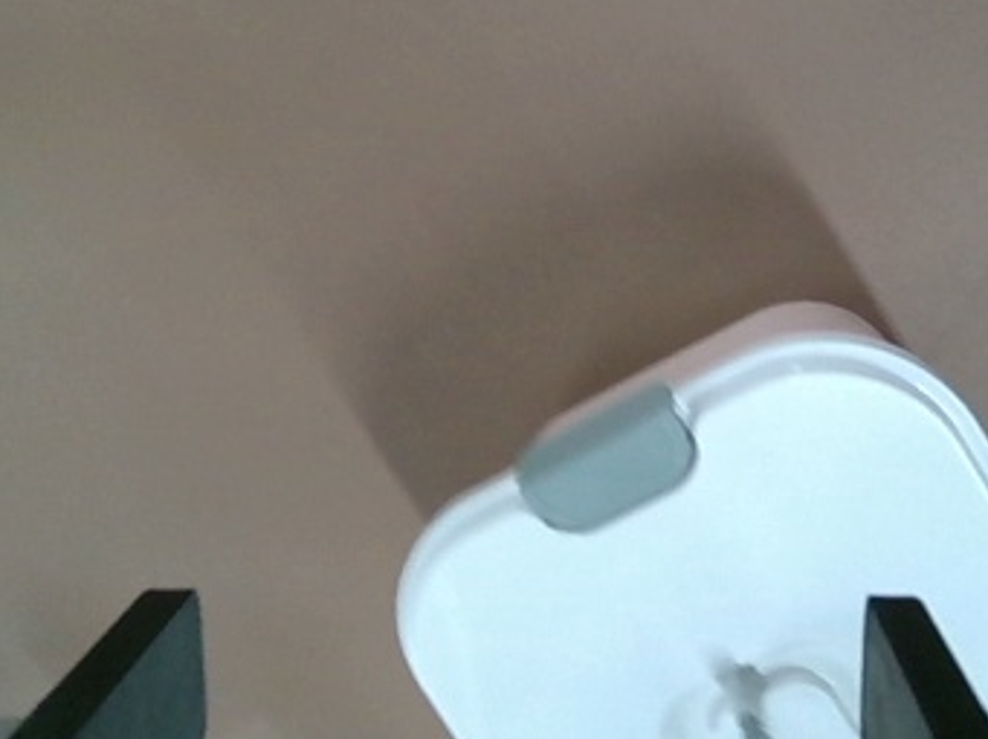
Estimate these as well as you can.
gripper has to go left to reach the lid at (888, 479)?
no
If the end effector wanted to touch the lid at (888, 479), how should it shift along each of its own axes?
0.108 m right, 0.043 m down, 0.218 m forward
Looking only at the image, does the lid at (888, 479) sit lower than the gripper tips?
no
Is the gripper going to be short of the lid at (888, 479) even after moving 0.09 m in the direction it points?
yes
